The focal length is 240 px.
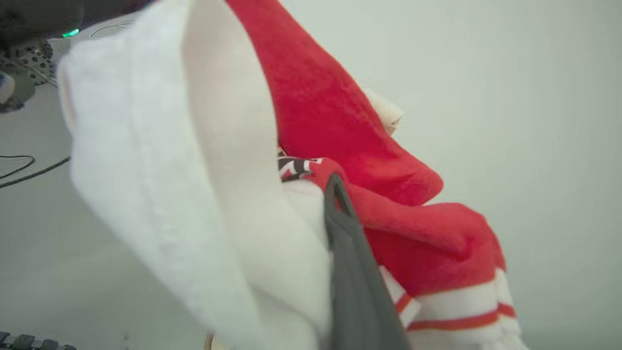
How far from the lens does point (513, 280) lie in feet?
1.358
